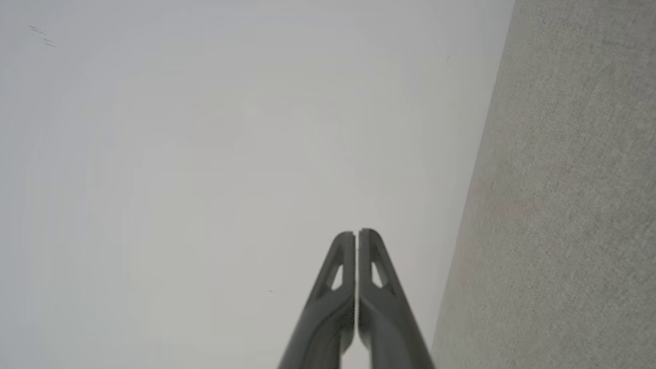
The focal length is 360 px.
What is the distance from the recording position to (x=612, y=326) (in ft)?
0.584

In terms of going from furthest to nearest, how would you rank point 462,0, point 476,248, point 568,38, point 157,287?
point 157,287 > point 462,0 > point 476,248 > point 568,38

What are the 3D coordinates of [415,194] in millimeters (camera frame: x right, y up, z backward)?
(158, -19, -648)

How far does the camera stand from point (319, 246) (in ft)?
2.251

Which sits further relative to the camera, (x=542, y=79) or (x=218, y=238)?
(x=218, y=238)

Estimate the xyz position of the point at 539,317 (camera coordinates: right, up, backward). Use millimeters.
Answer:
(148, -94, -246)

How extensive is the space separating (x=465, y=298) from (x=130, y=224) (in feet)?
1.876

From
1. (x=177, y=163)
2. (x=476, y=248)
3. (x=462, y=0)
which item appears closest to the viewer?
(x=476, y=248)

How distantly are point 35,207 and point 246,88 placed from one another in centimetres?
42.0

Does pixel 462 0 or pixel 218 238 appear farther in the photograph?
pixel 218 238

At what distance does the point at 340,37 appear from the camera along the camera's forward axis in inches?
20.89

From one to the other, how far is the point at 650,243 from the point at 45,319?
3.079ft

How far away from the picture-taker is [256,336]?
78.4 cm

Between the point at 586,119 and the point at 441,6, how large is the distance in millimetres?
369

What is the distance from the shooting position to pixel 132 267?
709 mm

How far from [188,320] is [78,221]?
0.286m

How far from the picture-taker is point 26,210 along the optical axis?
0.631m

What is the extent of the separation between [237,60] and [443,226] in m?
0.462

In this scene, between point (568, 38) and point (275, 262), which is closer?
point (568, 38)

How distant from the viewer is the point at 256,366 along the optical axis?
2.714 ft

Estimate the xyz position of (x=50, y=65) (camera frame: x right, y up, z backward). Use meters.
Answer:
(-0.397, 0.170, -0.529)

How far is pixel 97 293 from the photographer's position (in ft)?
2.387

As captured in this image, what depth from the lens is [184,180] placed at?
626 millimetres
